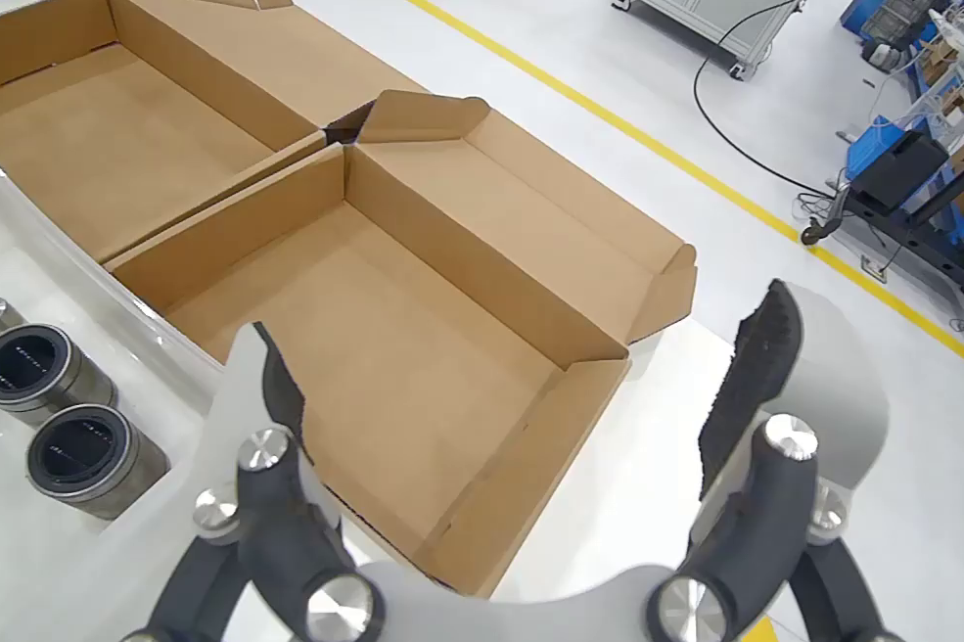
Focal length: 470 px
Does the bearings measure less than 20 centimetres from side to side? Write 1 for yes and 0 for no.
=> 1
For this image, determine the depth of the bearings. Give it in centimeters. Tell me briefly.
=> 25.7 centimetres or so.
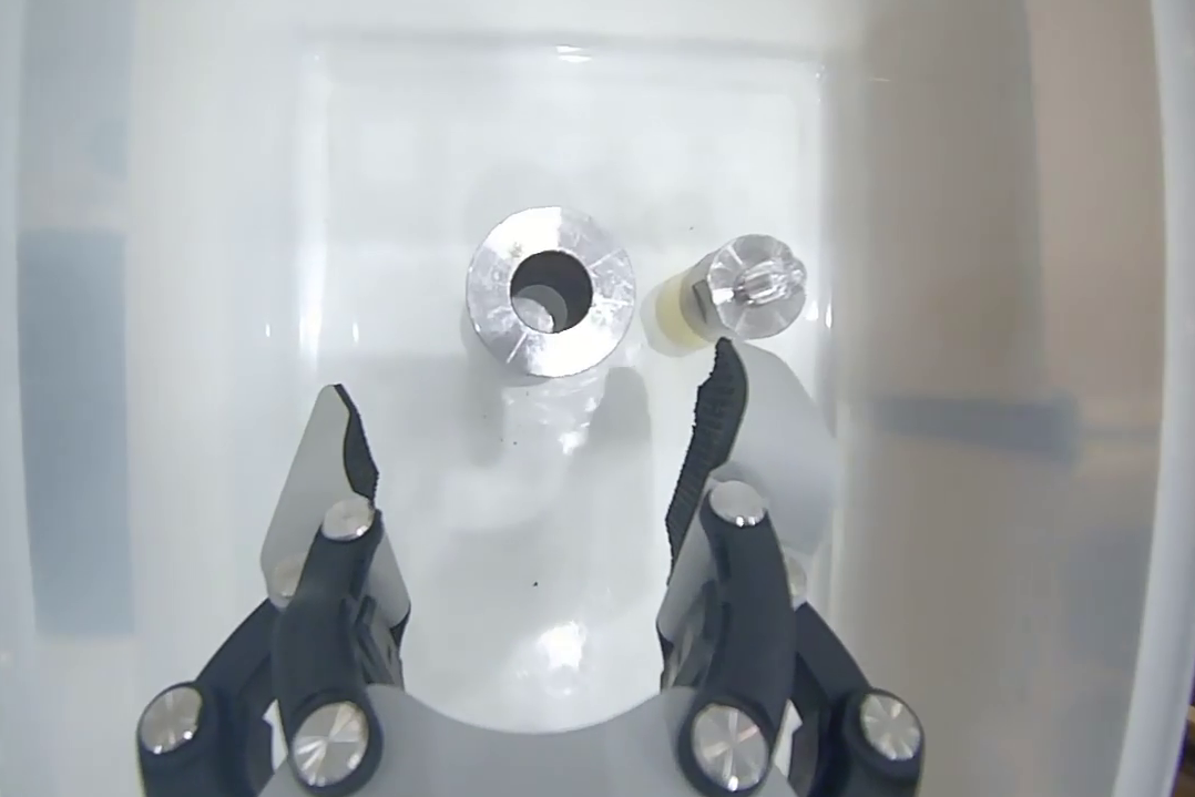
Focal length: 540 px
Does the silver metal sleeve measure less than 2.1 centimetres from side to side? Write 1 for yes and 0 for no.
=> 0
For this image, determine the depth of the silver metal sleeve. Give it in centimeters. Tell me briefly.
=> 11.8 centimetres or so.
